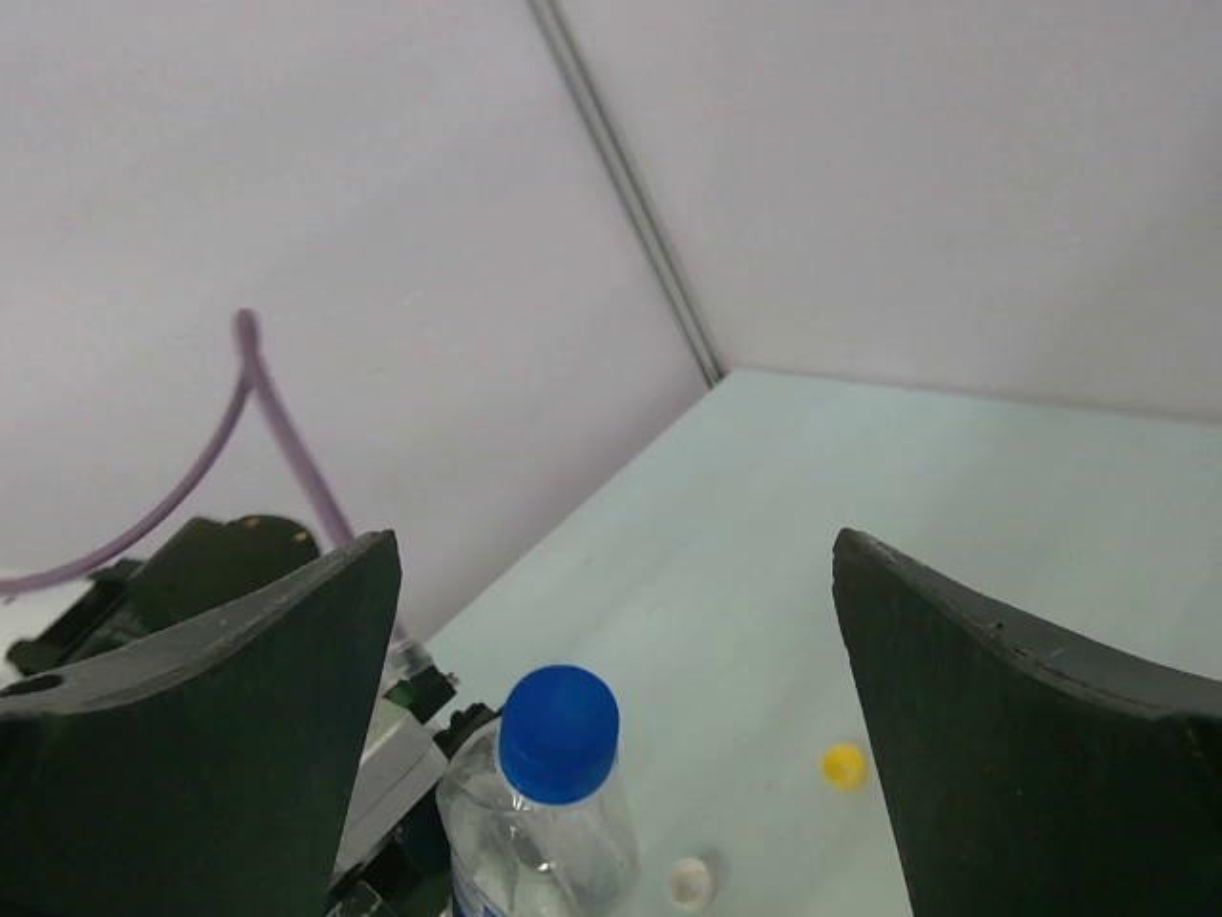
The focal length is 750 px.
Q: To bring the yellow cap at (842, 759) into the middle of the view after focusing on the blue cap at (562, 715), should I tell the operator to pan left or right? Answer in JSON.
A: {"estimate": "right"}
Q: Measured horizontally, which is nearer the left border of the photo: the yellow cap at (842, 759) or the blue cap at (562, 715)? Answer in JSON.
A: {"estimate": "the blue cap"}
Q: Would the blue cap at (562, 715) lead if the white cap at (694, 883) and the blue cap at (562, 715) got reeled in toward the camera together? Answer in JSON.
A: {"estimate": "yes"}
